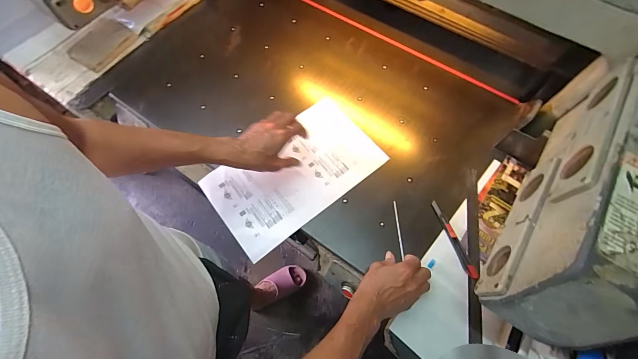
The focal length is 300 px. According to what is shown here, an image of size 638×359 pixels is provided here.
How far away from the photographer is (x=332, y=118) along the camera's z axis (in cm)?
68.1

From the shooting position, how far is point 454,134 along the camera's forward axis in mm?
685

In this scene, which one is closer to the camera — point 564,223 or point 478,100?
point 564,223

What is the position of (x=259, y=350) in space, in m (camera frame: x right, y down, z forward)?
(-0.259, 0.741, 1.266)

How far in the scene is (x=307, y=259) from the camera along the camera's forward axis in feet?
4.564

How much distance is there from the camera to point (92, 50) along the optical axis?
761 mm

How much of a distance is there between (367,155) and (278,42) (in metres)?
0.405

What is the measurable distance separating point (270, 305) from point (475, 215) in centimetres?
106.7

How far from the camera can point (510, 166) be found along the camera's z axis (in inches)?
25.21

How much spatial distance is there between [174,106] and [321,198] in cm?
43.4

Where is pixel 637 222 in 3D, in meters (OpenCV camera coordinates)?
(0.331, 0.044, 0.312)

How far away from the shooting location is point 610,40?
43.2 centimetres

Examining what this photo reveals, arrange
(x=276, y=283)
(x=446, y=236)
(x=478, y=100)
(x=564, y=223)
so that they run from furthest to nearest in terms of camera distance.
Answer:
1. (x=276, y=283)
2. (x=478, y=100)
3. (x=446, y=236)
4. (x=564, y=223)

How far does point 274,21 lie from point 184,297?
780 mm

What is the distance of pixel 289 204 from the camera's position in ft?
1.977

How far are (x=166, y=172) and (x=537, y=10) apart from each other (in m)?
1.533

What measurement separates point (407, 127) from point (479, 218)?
0.811 feet

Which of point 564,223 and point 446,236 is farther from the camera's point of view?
point 446,236

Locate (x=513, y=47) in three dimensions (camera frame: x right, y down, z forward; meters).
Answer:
(0.414, -0.282, 0.638)

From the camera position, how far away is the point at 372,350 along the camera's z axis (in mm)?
1279

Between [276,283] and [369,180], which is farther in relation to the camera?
[276,283]

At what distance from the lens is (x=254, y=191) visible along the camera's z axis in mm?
613

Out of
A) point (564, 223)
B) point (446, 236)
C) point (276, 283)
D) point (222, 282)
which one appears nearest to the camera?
point (564, 223)
